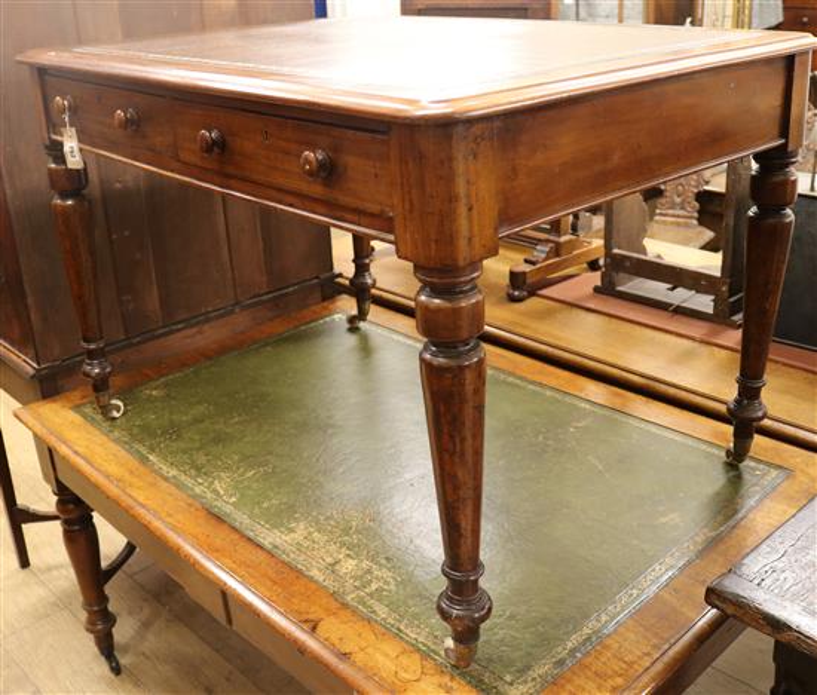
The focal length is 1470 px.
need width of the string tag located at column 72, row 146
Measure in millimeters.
28 mm
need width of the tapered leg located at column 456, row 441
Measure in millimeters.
73 mm
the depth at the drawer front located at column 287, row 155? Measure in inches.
88.8 in
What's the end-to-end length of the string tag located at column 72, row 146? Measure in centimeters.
11.3 cm
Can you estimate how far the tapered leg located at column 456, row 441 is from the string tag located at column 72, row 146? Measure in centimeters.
108.3 cm
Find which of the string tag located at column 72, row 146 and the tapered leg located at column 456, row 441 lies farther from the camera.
the string tag
